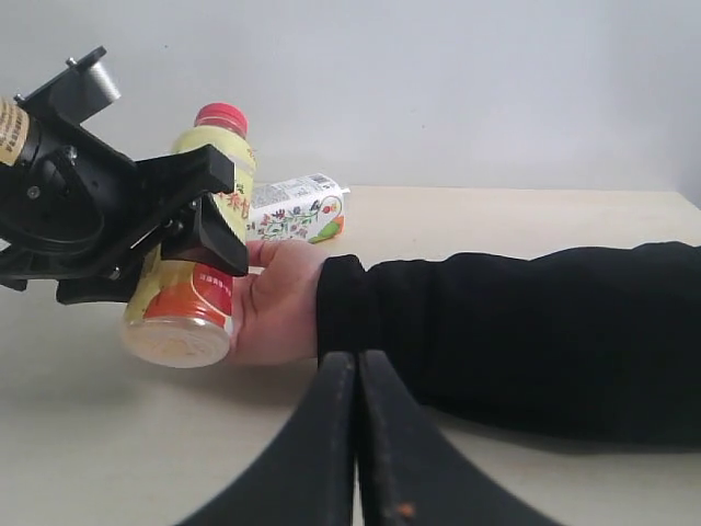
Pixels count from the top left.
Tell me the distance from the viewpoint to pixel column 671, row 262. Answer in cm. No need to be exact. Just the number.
30
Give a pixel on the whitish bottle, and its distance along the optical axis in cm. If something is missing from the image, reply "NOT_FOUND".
column 296, row 209, 51 cm
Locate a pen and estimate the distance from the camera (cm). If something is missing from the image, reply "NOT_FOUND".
NOT_FOUND
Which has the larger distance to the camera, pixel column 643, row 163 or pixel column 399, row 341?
pixel column 643, row 163
